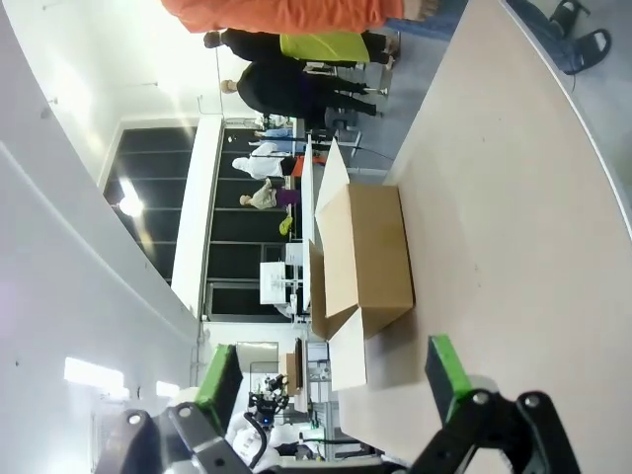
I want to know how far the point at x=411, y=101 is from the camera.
252 centimeters.
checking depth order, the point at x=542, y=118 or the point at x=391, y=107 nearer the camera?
The point at x=542, y=118.
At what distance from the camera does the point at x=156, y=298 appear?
396 centimeters.
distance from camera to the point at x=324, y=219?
76 centimeters.
